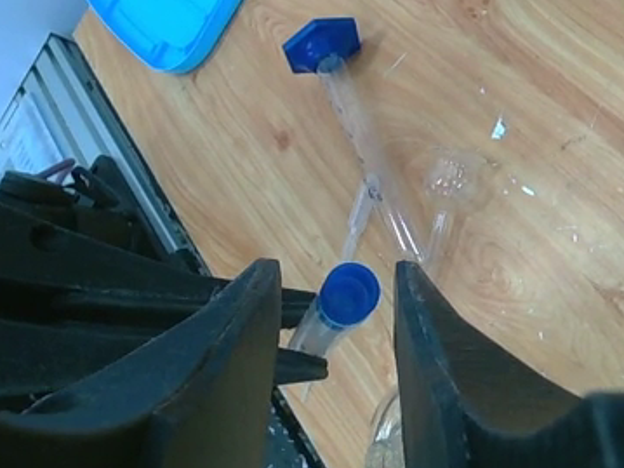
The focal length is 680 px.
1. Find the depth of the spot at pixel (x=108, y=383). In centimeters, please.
8.5 centimeters.
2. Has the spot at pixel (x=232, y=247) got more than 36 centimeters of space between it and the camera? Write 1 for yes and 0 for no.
1
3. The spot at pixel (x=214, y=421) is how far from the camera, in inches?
3.5 inches.
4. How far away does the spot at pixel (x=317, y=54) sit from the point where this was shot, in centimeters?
44.3 centimeters.
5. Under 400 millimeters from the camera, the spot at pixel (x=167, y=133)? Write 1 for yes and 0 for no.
0
